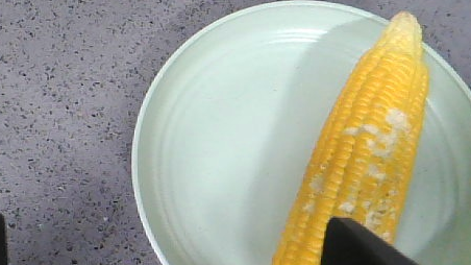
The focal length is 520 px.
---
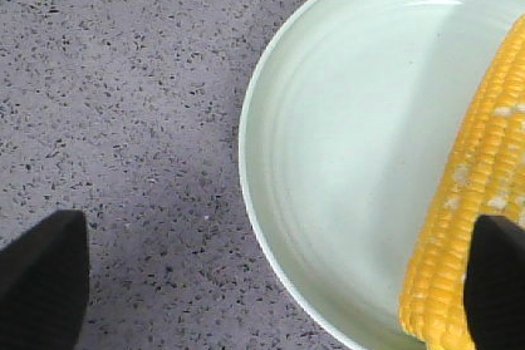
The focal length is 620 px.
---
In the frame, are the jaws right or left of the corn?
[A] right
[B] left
B
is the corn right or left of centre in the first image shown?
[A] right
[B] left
A
